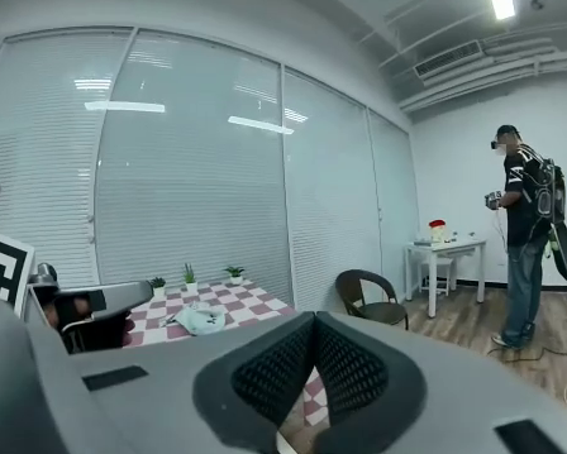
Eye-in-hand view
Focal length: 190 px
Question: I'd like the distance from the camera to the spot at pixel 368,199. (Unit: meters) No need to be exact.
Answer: Approximately 1.7 m

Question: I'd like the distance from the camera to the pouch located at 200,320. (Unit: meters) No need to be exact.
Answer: Approximately 0.5 m

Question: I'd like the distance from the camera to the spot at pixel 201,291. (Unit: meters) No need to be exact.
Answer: Approximately 0.9 m

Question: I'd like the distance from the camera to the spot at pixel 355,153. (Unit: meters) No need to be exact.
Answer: Approximately 1.6 m

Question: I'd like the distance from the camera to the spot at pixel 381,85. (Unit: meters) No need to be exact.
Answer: Approximately 1.9 m

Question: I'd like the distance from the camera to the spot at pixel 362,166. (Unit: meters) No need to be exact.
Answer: Approximately 1.6 m

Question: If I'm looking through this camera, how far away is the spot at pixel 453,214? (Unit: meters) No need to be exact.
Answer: Approximately 1.8 m

